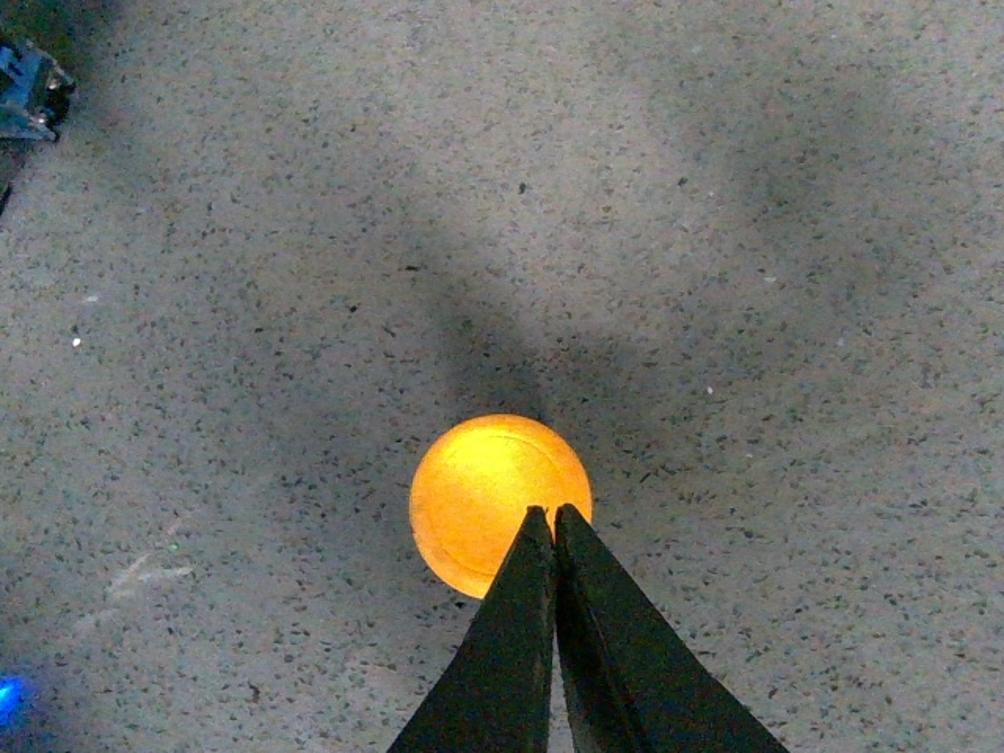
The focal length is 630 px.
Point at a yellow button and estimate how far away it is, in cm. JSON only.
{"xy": [496, 466], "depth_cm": 12.9}
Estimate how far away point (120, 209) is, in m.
0.24
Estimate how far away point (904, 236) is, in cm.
20.8
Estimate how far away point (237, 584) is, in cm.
20.3
